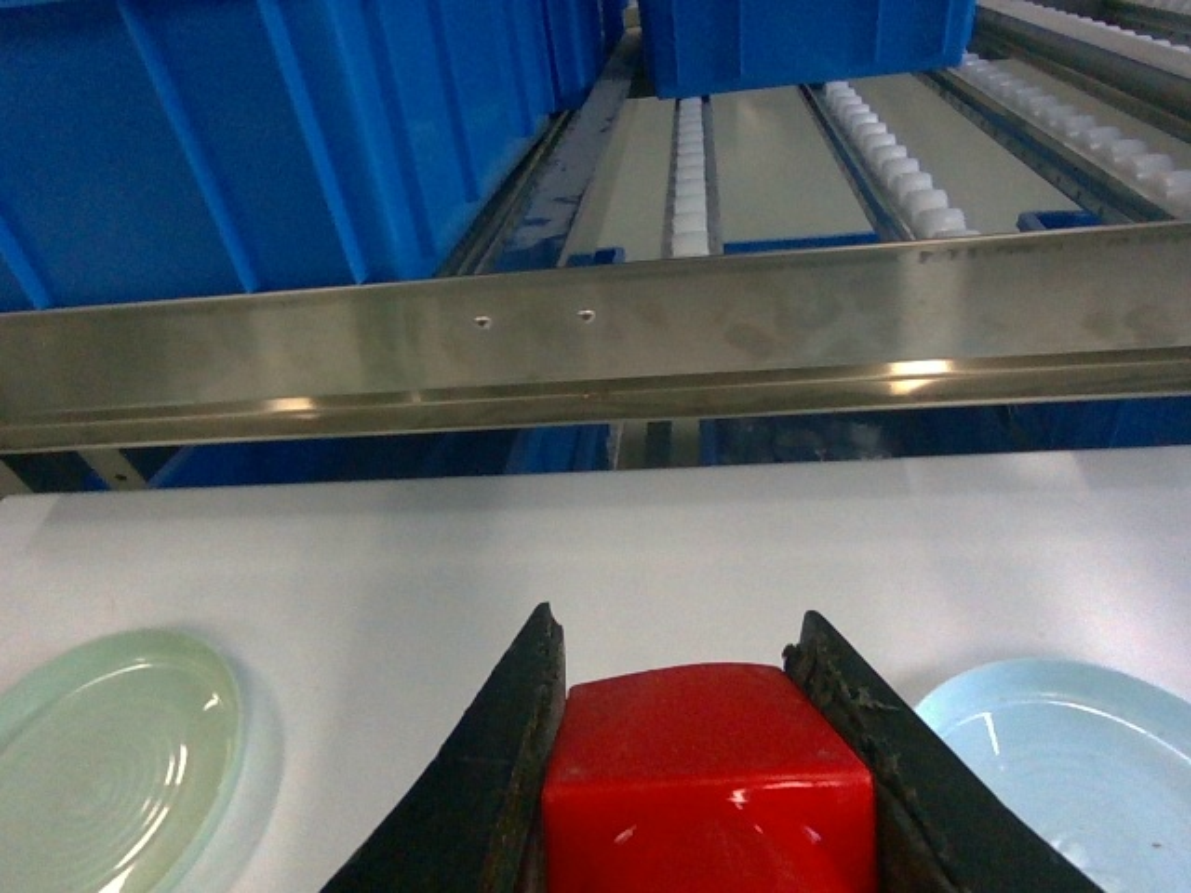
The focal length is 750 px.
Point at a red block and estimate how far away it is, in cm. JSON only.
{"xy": [700, 776], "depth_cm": 7.2}
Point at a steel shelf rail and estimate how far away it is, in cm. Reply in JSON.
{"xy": [1072, 311], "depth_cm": 36.8}
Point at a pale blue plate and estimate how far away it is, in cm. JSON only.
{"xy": [1082, 745], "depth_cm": 34.9}
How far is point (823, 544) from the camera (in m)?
0.457
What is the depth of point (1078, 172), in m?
0.551
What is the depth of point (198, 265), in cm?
39.6
